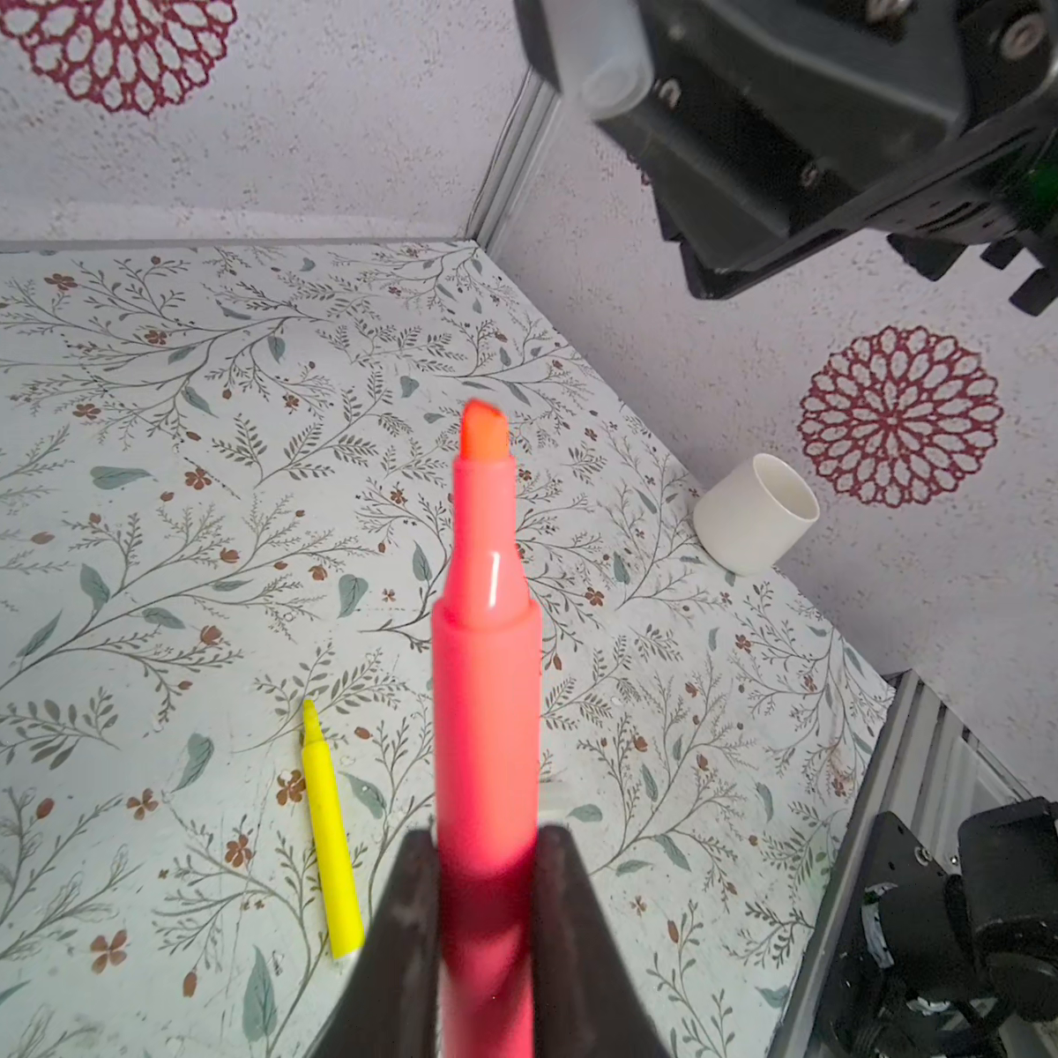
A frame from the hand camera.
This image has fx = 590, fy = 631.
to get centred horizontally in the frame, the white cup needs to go left.
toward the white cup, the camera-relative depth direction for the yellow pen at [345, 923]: farther
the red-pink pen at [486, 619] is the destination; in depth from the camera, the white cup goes closer
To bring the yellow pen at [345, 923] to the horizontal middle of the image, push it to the right.
